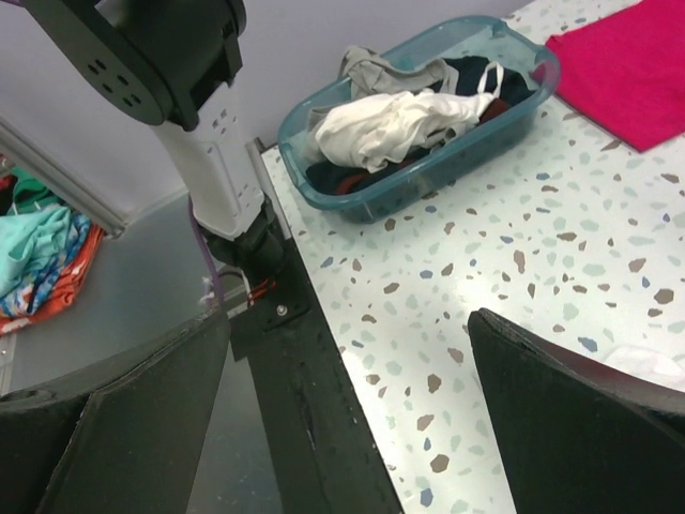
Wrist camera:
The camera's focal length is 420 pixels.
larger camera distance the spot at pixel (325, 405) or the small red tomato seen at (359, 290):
no small red tomato in this image
